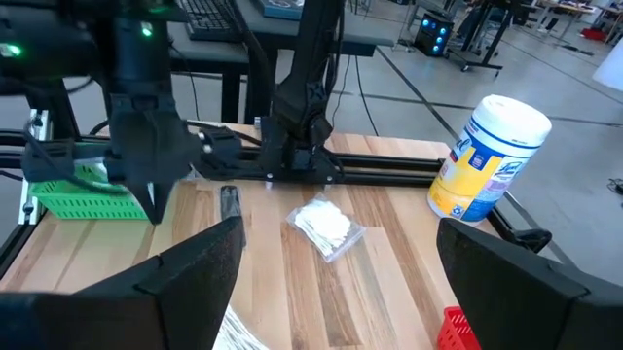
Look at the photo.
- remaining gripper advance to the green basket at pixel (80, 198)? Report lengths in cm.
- Approx. 26.3 centimetres
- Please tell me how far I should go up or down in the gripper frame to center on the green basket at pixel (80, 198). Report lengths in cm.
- Down by 11.0 centimetres
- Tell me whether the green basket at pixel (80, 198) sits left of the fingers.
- Yes
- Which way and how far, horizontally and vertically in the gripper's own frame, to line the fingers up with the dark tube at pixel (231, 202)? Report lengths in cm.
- Left by 14.0 centimetres; down by 16.2 centimetres
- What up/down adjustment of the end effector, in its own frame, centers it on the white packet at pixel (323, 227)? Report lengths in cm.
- Down by 18.5 centimetres
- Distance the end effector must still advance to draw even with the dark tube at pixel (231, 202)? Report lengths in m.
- Approx. 0.362 metres
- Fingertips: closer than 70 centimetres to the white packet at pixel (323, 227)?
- Yes
